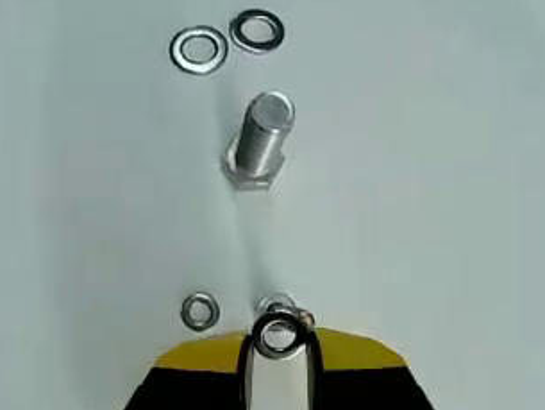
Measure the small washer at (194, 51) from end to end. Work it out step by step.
Real span ≈ 3.5 cm
Opposite edges: (170, 51), (227, 51)
Apparent span = 227 − 170 = 57 px
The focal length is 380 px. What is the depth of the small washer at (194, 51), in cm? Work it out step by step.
Depth = focal length × real span ÷ apparent span = 380 × 3.5 ÷ 57 = 23.3 cm
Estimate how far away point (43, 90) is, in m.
0.20
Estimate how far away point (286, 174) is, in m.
0.20
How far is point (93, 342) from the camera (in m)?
0.16
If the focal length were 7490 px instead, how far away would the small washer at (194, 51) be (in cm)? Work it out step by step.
Depth = focal length × real span ÷ apparent span = 7490 × 3.5 ÷ 57 = 459.9 cm
